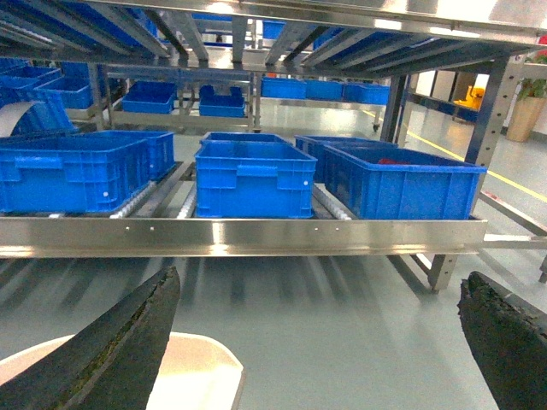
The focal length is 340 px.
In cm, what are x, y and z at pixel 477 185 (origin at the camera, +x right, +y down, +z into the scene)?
(56.7, -7.5, 97.6)

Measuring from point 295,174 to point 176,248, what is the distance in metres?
0.37

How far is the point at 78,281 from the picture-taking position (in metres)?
1.22

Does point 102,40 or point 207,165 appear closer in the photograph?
point 207,165

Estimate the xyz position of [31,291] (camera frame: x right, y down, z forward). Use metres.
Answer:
(-0.826, 0.267, 1.147)

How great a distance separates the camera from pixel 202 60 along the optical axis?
5.053 feet

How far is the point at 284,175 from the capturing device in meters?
0.93

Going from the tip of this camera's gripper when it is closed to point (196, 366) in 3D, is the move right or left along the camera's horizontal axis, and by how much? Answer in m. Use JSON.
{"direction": "left", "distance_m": 0.070}

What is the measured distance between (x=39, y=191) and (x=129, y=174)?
0.25 metres

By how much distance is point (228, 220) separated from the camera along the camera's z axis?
882 millimetres

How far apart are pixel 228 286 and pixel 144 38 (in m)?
0.91

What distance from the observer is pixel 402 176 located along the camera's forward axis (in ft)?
3.09

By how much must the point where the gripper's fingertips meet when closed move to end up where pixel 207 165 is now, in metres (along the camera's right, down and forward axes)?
(-0.196, -0.146, 0.802)

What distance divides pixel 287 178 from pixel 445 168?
438 millimetres

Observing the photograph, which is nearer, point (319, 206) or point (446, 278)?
point (319, 206)

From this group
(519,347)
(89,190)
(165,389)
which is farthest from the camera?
(89,190)

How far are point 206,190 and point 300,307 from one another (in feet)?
1.71

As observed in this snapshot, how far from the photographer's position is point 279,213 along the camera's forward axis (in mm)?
959

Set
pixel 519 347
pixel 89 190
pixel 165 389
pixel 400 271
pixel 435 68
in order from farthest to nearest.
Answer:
1. pixel 400 271
2. pixel 435 68
3. pixel 89 190
4. pixel 165 389
5. pixel 519 347

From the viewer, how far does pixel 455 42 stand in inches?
35.27

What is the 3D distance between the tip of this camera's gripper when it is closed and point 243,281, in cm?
121.2

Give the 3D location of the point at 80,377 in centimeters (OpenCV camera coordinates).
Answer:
(-3.7, 3.1, 6.3)

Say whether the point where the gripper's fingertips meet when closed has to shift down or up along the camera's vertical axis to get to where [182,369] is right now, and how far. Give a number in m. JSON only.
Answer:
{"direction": "down", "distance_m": 0.095}

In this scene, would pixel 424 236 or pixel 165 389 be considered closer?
pixel 165 389

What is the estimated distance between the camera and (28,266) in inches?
50.63

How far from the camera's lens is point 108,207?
929mm

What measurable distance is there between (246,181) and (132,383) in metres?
0.85
